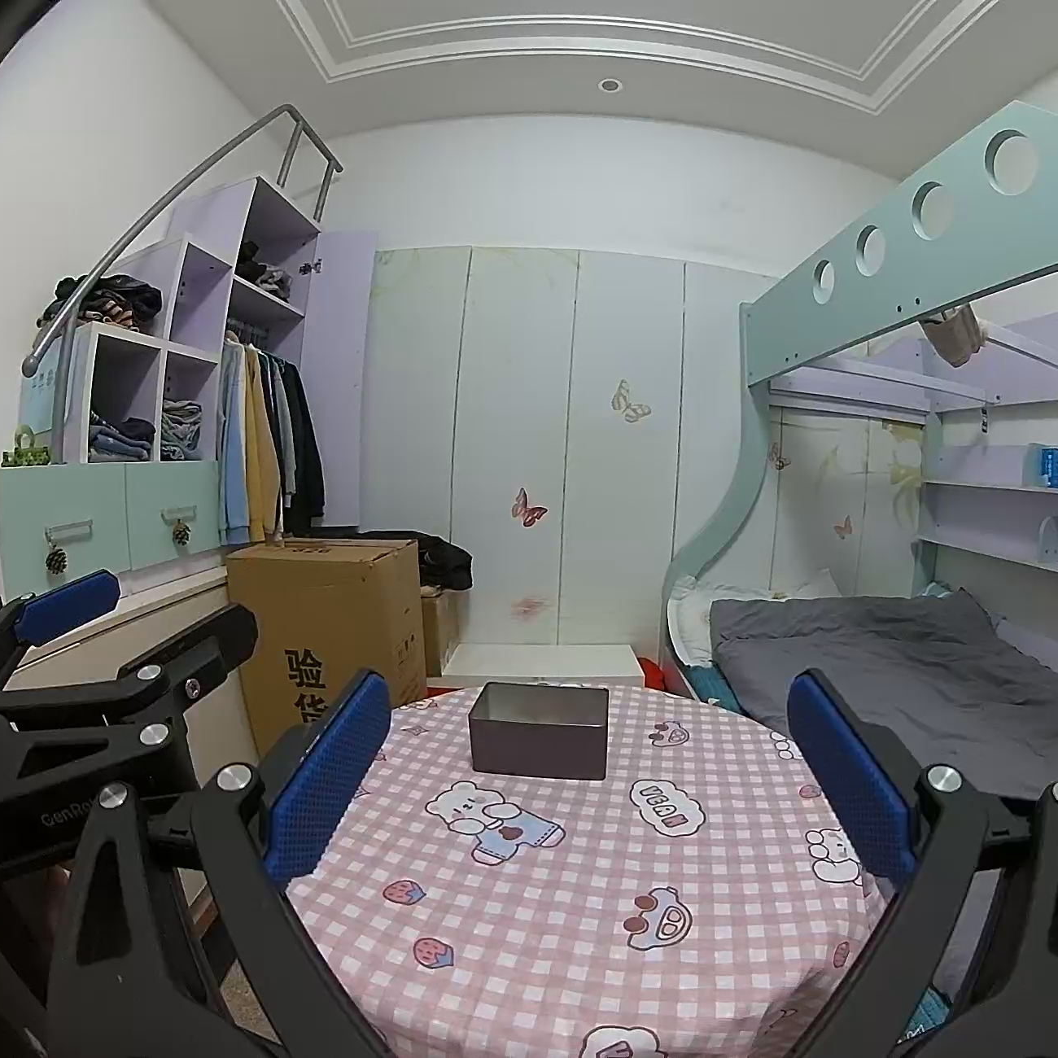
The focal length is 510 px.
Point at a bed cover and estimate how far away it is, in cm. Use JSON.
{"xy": [916, 666], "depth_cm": 113.5}
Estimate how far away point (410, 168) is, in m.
1.559
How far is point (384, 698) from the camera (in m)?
0.107
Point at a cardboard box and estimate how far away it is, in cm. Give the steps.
Pixel: (437, 604)
Edges: (440, 588), (440, 675)
Size in the image = 675 − 588 = 87 px
Physical size ≈ 26.7 cm
Distance = focal length × physical size / size in the image = 510 × 26.7 / 87 = 156.5 cm
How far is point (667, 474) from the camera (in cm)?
174.9
